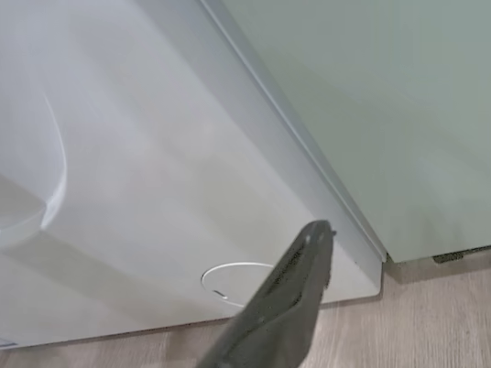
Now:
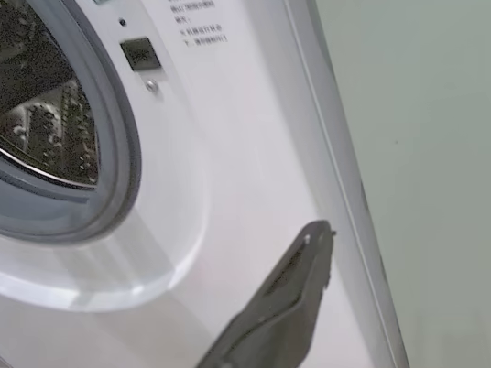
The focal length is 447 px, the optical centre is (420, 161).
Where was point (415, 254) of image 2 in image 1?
[325, 87]
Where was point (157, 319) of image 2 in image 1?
[71, 242]
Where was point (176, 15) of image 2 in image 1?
out of view
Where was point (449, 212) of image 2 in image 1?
[346, 11]
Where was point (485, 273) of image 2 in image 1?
[421, 92]
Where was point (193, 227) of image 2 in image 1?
[43, 120]
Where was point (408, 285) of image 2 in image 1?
[332, 131]
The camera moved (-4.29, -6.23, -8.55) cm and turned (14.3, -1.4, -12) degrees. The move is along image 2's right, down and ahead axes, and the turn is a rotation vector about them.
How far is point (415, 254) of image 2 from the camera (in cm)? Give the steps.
Match in image 1: (325, 87)
Lens distortion: small
With the camera's turn undone = (325, 87) rotated by (-14.3, 1.4, 12) degrees = (343, 182)
Disparity in x = 343 - 415 = -72 px
Pixels from centre = 343 - 420 = -77 px
Depth = (focal length * move right - pixels from centre * move ahead) / disparity = (447 * (-4.29) - (-77) * (-8.55)) / (-72) = (-1917.63 - 658.35) / (-72) = -2575.98 / (-72) = 35.8 cm
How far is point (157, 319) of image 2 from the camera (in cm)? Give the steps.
Match in image 1: (71, 242)
Lens distortion: too large to triangulate
Depth ~ 45.1 cm
